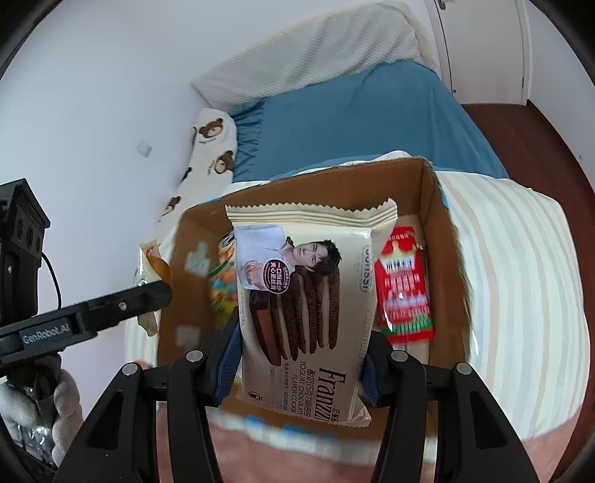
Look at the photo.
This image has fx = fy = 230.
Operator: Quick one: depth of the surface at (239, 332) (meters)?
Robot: 0.093 m
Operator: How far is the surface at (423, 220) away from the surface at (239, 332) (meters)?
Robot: 0.253 m
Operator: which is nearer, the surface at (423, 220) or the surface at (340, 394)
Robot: the surface at (340, 394)
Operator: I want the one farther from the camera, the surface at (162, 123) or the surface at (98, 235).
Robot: the surface at (162, 123)
